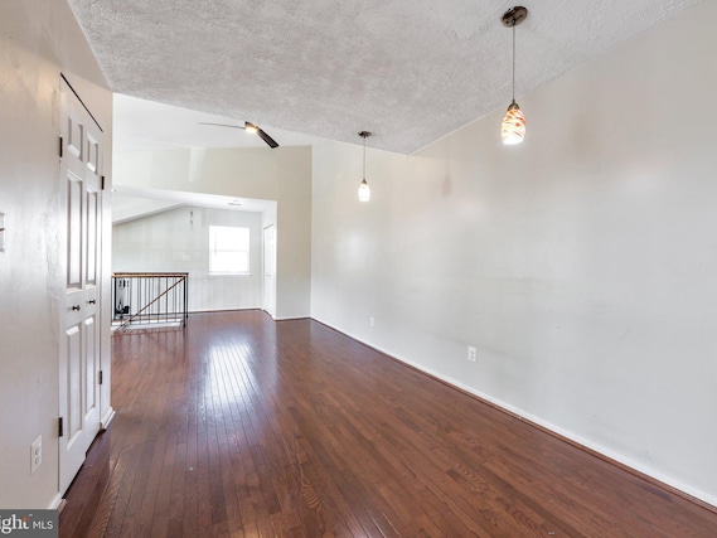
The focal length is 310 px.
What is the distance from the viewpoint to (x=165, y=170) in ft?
19.5

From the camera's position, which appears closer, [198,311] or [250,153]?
[250,153]

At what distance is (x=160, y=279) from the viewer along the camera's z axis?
7521mm

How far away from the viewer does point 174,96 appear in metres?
2.59

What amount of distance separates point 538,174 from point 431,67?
112 cm

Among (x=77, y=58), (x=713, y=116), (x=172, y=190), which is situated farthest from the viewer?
(x=172, y=190)

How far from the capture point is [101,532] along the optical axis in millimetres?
1463

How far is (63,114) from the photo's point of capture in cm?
164

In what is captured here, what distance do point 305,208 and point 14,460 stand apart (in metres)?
6.00

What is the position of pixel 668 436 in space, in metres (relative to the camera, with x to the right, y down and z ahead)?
(1.74, 0.94, 1.65)

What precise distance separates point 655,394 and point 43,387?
10.3ft

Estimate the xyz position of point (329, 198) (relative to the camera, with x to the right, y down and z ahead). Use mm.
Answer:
(-532, -1356, 6006)

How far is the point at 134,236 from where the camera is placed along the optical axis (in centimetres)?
744

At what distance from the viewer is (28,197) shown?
133cm

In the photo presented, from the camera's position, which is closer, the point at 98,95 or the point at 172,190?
the point at 98,95

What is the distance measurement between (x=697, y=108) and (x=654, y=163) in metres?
0.29

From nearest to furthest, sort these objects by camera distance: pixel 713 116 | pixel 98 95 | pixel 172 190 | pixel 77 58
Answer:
pixel 713 116 < pixel 77 58 < pixel 98 95 < pixel 172 190

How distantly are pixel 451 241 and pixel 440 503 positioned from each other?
87.4 inches

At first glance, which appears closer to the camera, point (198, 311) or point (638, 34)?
point (638, 34)

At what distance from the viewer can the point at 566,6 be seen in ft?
5.19

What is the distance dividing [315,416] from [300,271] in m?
4.56

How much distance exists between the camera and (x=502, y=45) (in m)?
1.88

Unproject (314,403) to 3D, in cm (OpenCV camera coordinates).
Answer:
(-37, 118, 275)
